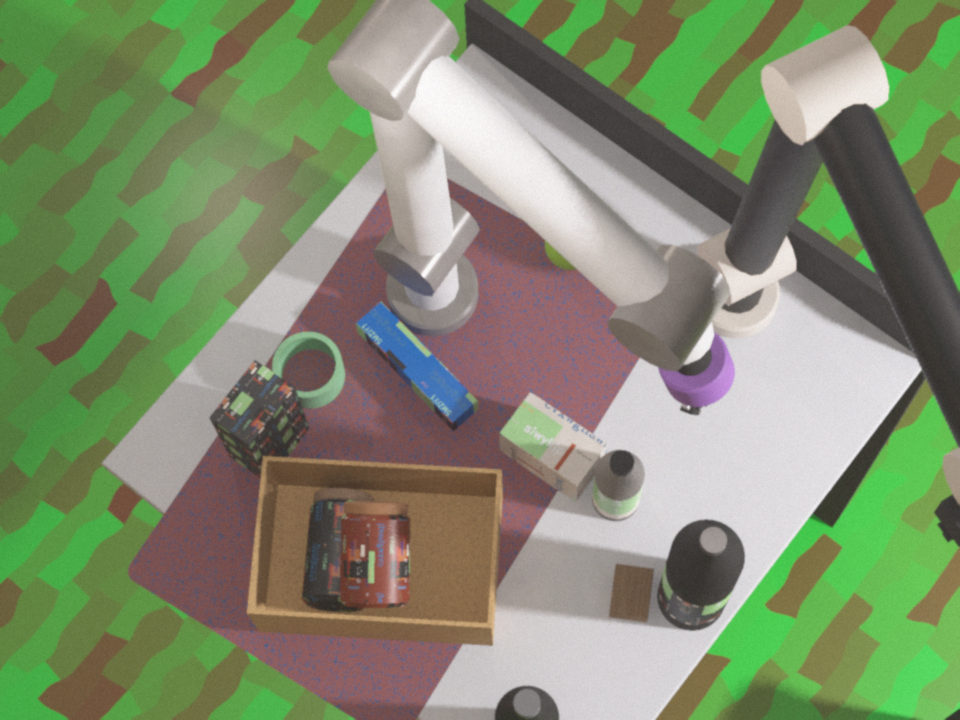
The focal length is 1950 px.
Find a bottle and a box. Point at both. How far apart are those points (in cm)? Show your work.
Bottle: pixel (618, 485), depth ≈ 240.4 cm
Box: pixel (552, 446), depth ≈ 248.6 cm
Difference in the image plane ≈ 9.0 cm
Depth difference = 248.6 - 240.4 = 8.2 cm
Distance = sqrt(difference in the image plane^2 + depth difference^2) = sqrt(9.0^2 + 8.2^2) = 12.2 cm
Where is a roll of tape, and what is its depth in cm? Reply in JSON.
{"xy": [317, 344], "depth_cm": 259.8}
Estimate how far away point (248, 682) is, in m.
3.373
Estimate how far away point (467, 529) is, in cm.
253.3
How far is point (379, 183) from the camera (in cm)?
269.8
